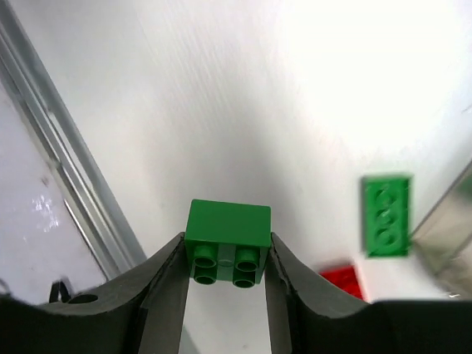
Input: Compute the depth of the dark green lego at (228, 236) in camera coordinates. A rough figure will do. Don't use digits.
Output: five inches
